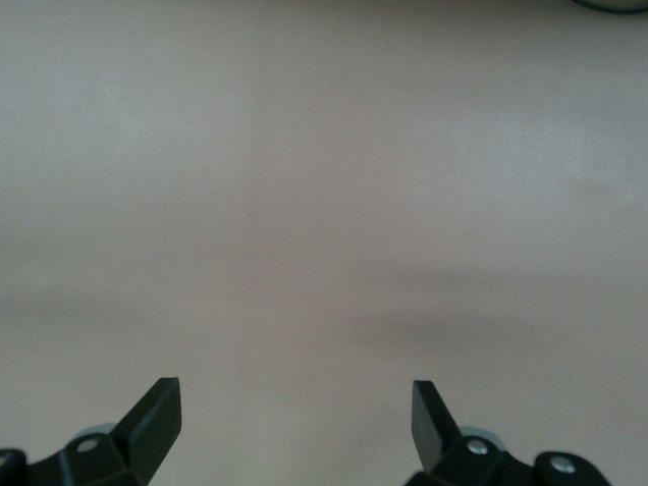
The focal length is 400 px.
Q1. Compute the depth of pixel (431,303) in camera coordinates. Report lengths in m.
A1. Measured from the camera, pixel (431,303) is 0.599 m away.

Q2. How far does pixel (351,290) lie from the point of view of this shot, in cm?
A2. The z-distance from the camera to pixel (351,290) is 58.7 cm.

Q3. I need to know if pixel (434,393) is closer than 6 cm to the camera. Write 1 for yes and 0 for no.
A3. 0

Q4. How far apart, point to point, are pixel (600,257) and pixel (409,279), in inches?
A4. The distance separating pixel (600,257) and pixel (409,279) is roughly 12.0 in.

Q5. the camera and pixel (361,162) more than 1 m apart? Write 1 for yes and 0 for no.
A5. 0

